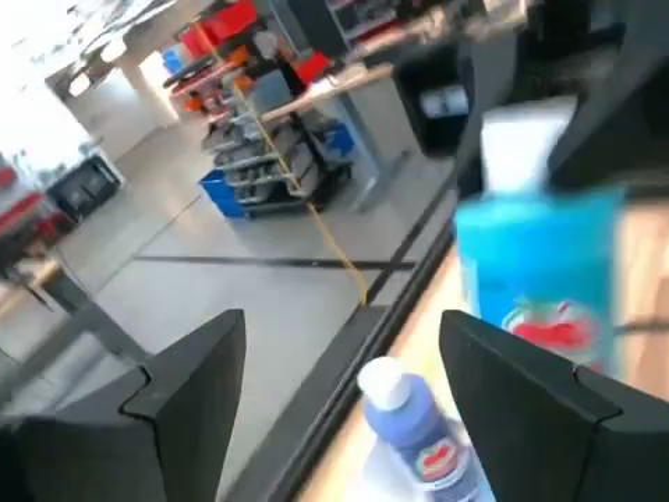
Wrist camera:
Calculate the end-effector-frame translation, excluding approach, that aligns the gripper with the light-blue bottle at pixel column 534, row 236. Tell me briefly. Just 5.7cm to the right and 1.6cm up.
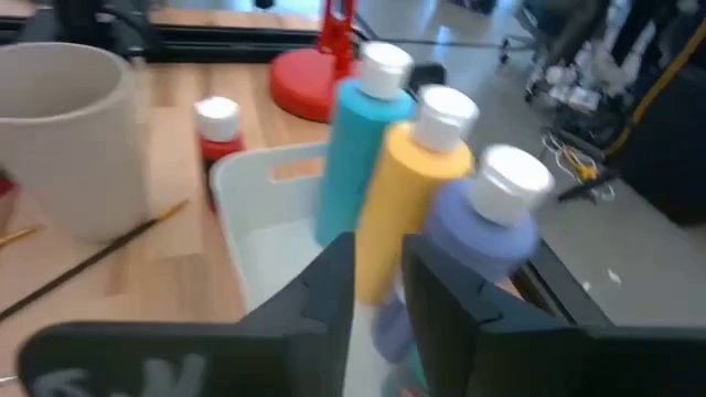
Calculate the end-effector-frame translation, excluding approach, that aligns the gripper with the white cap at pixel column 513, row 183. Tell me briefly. Just 5.4cm to the right and 1.3cm up.
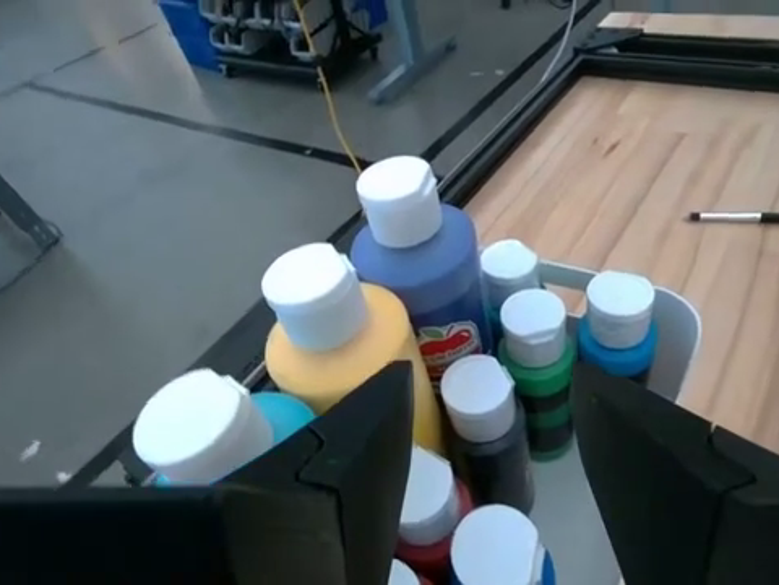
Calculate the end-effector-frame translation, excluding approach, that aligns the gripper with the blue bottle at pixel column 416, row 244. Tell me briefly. Just 2.2cm to the left and 0.8cm up.
